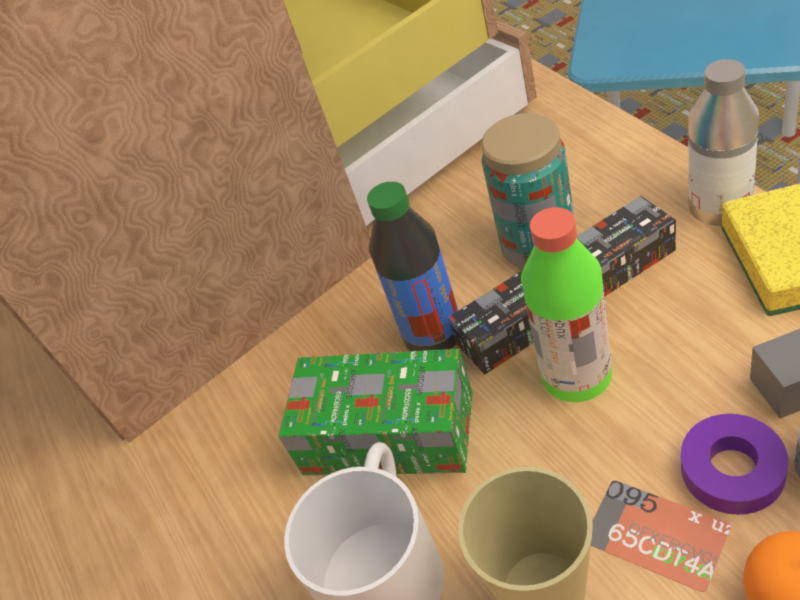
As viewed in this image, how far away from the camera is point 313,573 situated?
618 mm

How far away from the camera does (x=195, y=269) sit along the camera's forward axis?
2.401 feet

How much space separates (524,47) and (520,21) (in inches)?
69.67

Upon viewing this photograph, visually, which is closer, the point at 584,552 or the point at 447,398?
the point at 584,552

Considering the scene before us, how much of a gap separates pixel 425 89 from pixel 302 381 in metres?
0.438

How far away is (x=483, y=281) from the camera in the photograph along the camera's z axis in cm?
80.2

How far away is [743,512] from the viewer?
59.9 centimetres

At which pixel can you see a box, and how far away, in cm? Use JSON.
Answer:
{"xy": [379, 410], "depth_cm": 65.9}

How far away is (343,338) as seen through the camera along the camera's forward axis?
79.8 centimetres

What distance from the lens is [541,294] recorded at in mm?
610

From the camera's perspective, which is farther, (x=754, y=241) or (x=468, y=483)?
(x=754, y=241)

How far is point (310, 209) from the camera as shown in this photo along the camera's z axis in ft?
2.560

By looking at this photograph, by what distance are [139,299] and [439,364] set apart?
0.249 m

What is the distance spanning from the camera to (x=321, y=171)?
767 mm

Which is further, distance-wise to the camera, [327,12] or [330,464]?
[327,12]

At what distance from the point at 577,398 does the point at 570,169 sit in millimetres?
280

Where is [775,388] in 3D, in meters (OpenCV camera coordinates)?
(0.269, 0.063, 0.628)

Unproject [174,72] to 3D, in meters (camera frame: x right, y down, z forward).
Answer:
(-0.163, -0.165, 0.635)
